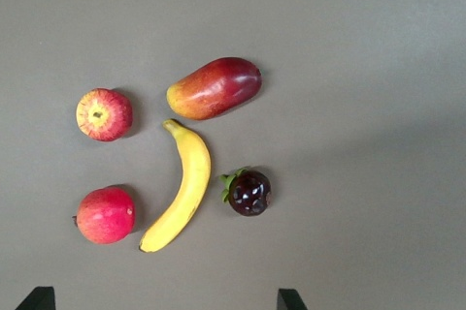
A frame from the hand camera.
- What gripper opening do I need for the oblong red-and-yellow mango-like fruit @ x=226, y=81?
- The oblong red-and-yellow mango-like fruit @ x=226, y=81 has a width of 6.3 centimetres.
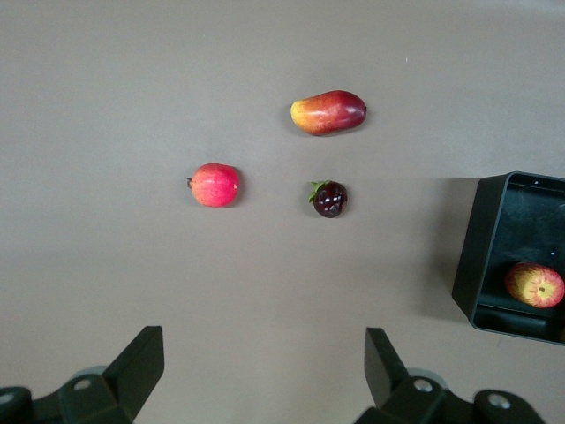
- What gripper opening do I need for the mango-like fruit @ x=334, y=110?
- The mango-like fruit @ x=334, y=110 has a width of 6.4 centimetres.
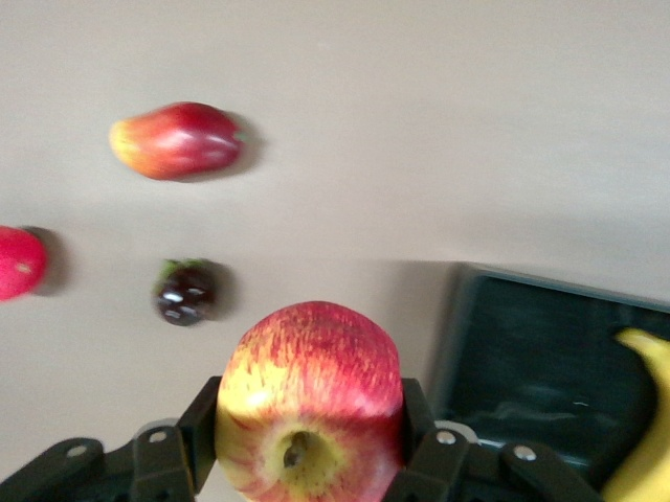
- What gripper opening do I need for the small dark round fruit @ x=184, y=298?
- The small dark round fruit @ x=184, y=298 has a width of 5.3 centimetres.
